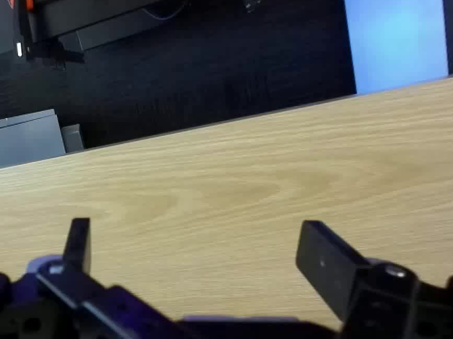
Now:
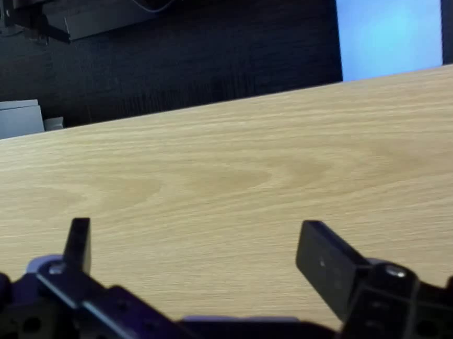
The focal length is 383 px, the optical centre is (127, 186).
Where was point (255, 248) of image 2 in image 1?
[269, 255]
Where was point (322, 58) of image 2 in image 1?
[332, 53]
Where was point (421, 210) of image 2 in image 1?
[426, 215]
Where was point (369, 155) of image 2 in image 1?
[373, 166]
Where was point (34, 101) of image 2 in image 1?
[51, 111]
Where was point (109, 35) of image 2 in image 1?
[120, 42]
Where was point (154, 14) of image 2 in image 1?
[164, 21]
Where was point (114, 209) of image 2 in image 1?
[135, 223]
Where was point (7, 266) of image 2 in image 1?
hidden
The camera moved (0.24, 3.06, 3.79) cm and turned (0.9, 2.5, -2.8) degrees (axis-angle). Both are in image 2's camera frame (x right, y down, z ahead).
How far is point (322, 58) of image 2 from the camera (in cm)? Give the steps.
In image 1: (332, 53)
Lens distortion: small
Corrected for the turn = (332, 53) rotated by (-0.9, -2.5, 2.8) degrees = (316, 72)
Parallax in y = 72 - 58 = 14 px
Pixels from centre = 72 - 186 = -114 px
Depth = (focal length · move down - pixels from centre · move ahead) / parallax = (383 · 3.06 - (-114) · 3.79) / 14 = (1171.98 - (-432.06)) / 14 = 1604.04 / 14 = 114.6 cm
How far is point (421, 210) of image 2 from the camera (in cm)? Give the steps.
In image 1: (426, 215)
Lens distortion: small
Corrected for the turn = (426, 215) rotated by (-0.9, -2.5, 2.8) degrees = (399, 234)
Parallax in y = 234 - 210 = 24 px
Pixels from centre = 234 - 186 = 48 px
Depth = (focal length · move down - pixels from centre · move ahead) / parallax = (383 · 3.06 - 48 · 3.79) / 24 = (1171.98 - 181.92) / 24 = 990.06 / 24 = 41.3 cm
